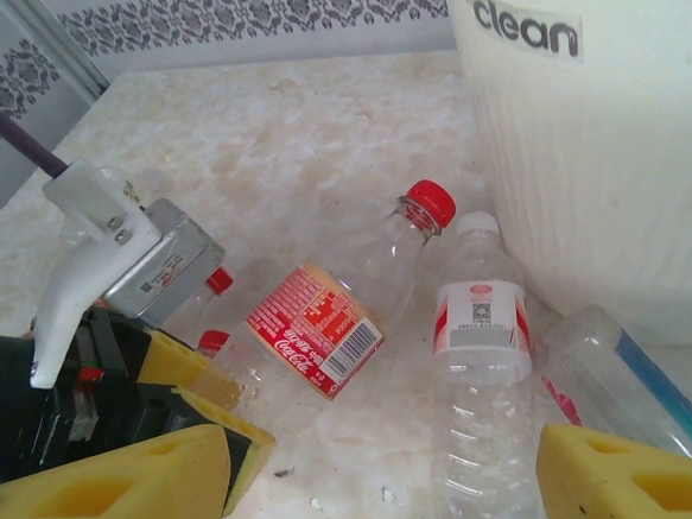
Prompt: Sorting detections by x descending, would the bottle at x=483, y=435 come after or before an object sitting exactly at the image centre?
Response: before

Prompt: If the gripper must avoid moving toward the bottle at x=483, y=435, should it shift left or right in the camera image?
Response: left

